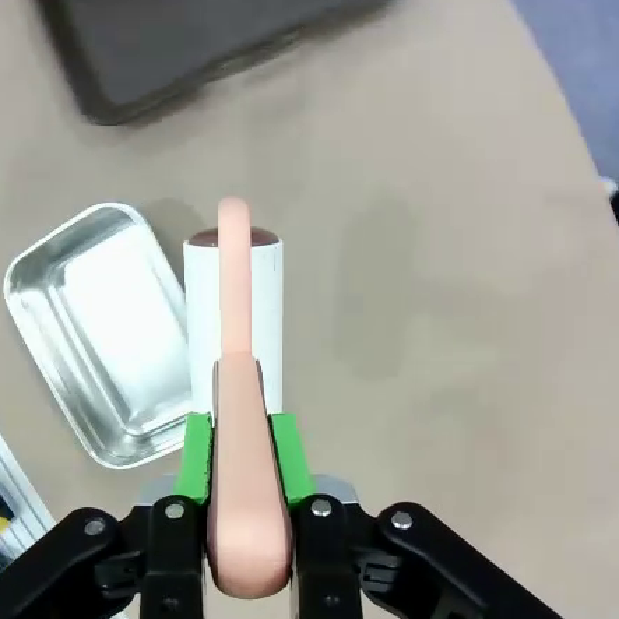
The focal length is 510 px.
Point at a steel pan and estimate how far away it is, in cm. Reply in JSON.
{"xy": [105, 330], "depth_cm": 41.4}
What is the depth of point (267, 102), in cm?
37.0
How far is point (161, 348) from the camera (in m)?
0.412
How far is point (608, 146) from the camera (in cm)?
106.9
